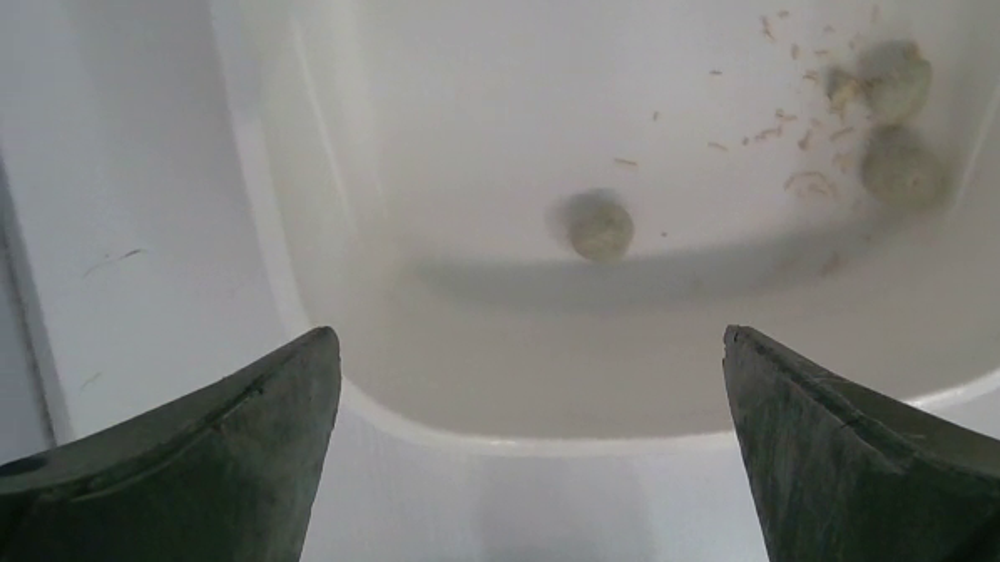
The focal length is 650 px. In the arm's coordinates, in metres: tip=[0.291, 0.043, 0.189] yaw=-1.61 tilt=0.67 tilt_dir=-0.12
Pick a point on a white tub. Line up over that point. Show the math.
White tub: at (477, 42)
Going straight down, the gripper lands at: (513, 228)
Error right in the picture ~ -0.014 m
Error up in the picture ~ 0.087 m
Picture right, in the arm's axes = (cos(yaw), sin(yaw)) = (cos(-1.61), sin(-1.61)) = (-0.039, -0.999)
Picture up, in the arm's axes = (-sin(yaw), cos(yaw)) = (0.999, -0.039)
Move = error right * picture right + error up * picture up = -0.014 * (-0.039, -0.999) + 0.087 * (0.999, -0.039) = (0.087, 0.011) m
New position = tip + move = (0.291, 0.043) + (0.087, 0.011) = (0.378, 0.054) m
Length of the move = sqrt(0.087**2 + 0.011**2) = 0.088 m
Lined up before moving (within 0.02 m)? 0.088 >= 0.02, so no
